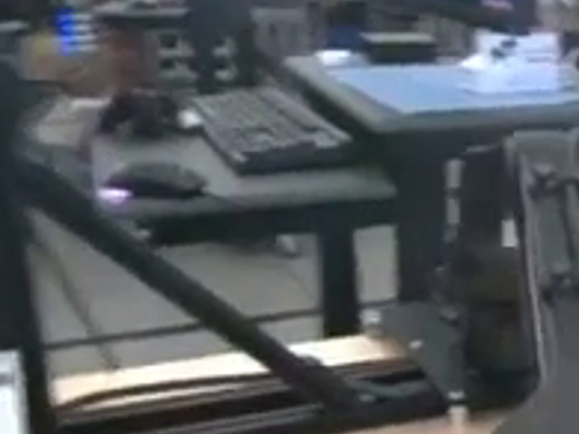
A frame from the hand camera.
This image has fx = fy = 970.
Question: Which of pixel x=458, y=60 and pixel x=500, y=384 is the camera farther from?
Answer: pixel x=458, y=60

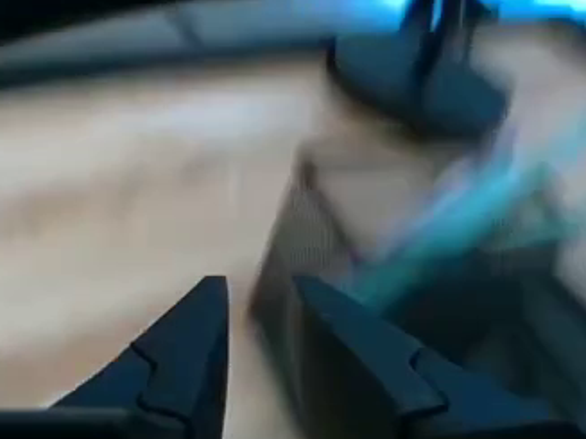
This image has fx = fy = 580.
Question: Which of pixel x=545, y=140 and pixel x=72, y=357 is the camera farther from?
Answer: pixel x=545, y=140

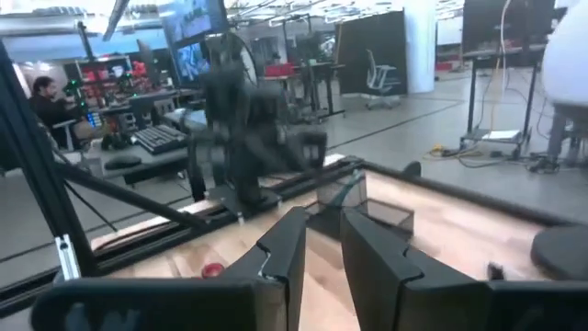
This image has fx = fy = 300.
Question: Which of pixel x=328, y=95 and pixel x=243, y=234 is the camera farther from?
Answer: pixel x=328, y=95

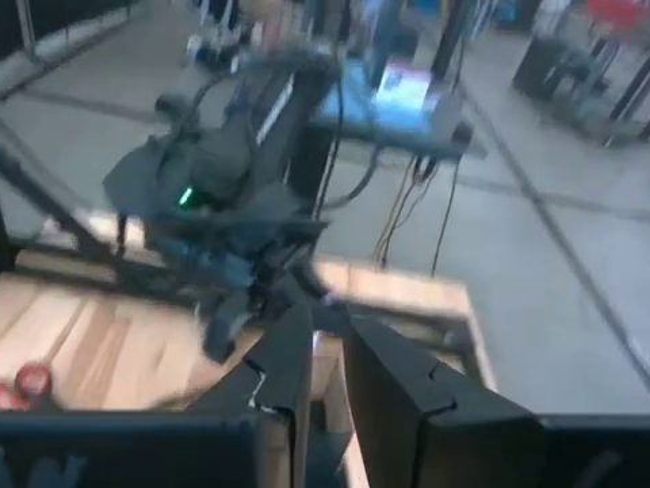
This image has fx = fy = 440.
Question: Which of pixel x=102, y=250 and pixel x=406, y=296 is the camera farther from?
Answer: pixel x=406, y=296

